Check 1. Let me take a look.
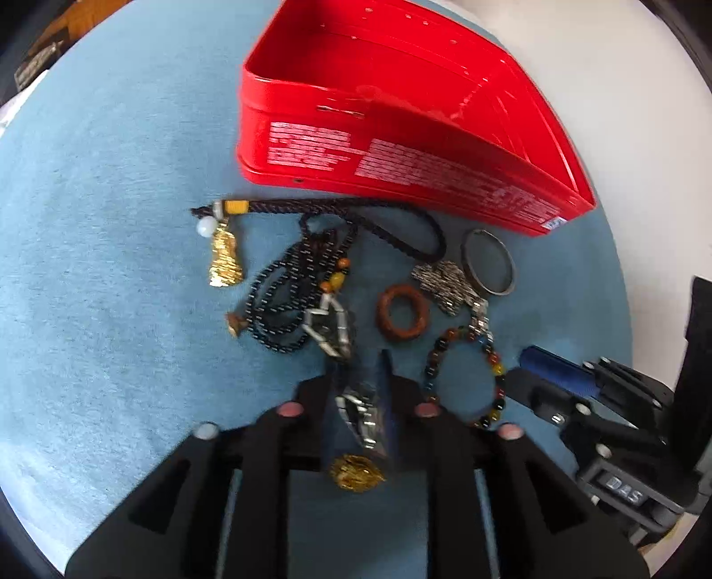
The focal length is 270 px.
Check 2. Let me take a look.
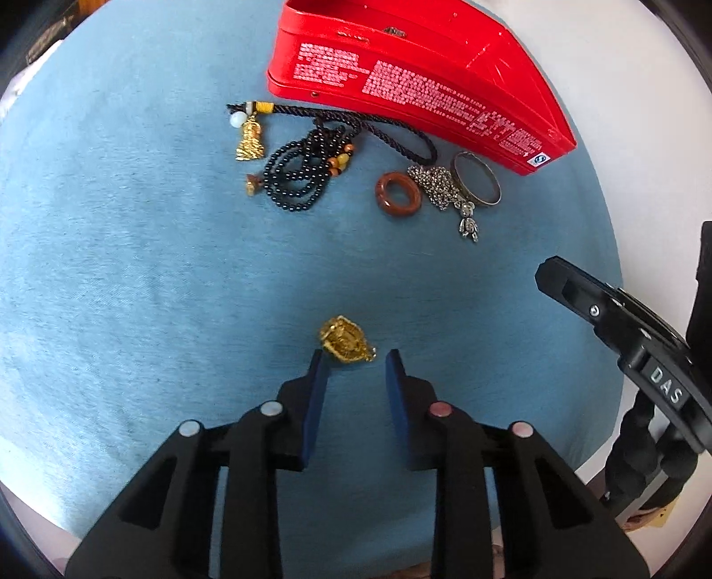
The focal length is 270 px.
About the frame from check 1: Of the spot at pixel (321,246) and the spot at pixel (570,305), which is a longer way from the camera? spot at pixel (570,305)
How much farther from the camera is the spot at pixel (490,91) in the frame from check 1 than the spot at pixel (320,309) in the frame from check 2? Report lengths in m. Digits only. 0.091
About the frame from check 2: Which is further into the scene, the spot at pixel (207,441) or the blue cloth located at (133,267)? blue cloth located at (133,267)
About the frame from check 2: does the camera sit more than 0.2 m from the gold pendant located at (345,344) no
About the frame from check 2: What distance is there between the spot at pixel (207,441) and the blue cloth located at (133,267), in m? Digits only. 0.092
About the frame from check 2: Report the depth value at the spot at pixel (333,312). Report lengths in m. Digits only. 0.130
